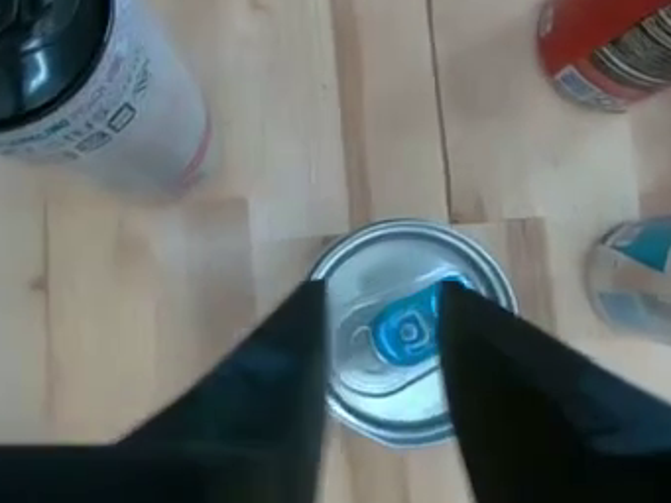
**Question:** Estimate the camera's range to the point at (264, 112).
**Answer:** 0.282 m

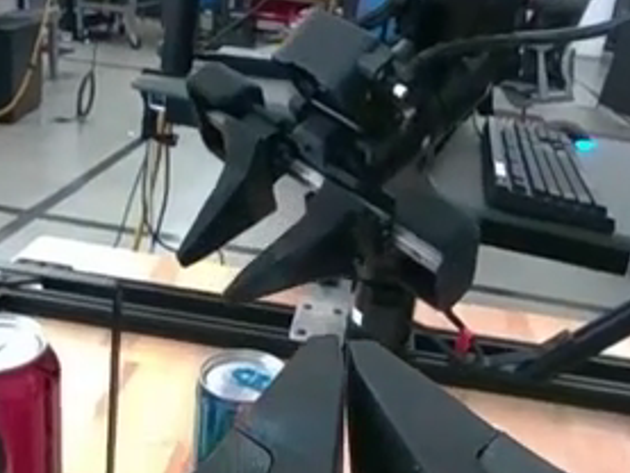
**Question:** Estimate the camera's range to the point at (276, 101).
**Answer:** 0.404 m

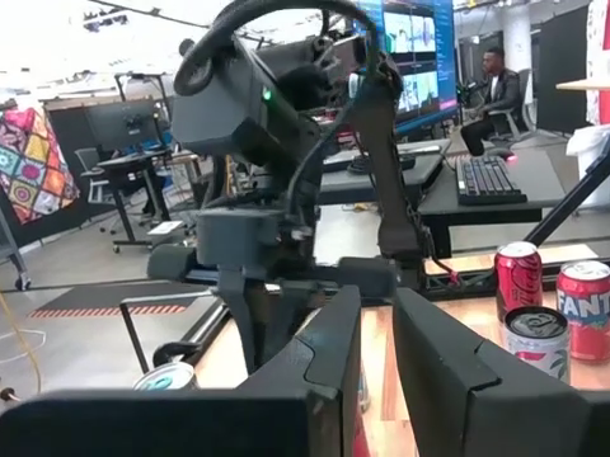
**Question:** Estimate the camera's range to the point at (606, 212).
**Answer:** 2.996 m

